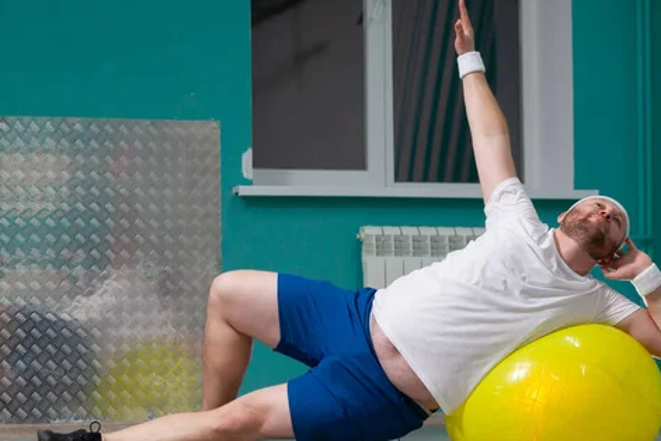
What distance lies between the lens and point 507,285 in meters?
5.83

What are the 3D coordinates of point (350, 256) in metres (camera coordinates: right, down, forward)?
(0.09, 0.16, 10.09)

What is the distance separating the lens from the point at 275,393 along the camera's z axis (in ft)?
19.3

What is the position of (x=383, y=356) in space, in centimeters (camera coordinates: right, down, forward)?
(14, 36, 588)

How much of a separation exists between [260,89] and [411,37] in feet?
2.90

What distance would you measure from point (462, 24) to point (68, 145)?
133 inches

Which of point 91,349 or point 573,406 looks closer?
point 573,406

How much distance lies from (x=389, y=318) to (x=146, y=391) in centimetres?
394

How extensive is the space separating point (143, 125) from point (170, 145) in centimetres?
15

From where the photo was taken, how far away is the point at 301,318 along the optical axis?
6103mm

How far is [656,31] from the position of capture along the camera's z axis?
35.9 feet

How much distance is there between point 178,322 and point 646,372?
418cm

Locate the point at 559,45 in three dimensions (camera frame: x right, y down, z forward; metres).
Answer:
(1.11, -0.85, 10.86)

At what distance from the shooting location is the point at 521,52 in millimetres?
11111

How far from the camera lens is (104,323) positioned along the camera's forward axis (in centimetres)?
961

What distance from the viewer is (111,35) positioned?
9.71m

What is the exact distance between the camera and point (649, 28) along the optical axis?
35.4 ft

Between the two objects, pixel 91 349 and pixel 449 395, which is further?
pixel 91 349

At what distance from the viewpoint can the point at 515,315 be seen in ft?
19.1

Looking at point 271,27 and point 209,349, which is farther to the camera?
point 271,27

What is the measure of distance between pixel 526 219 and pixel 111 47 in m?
4.03
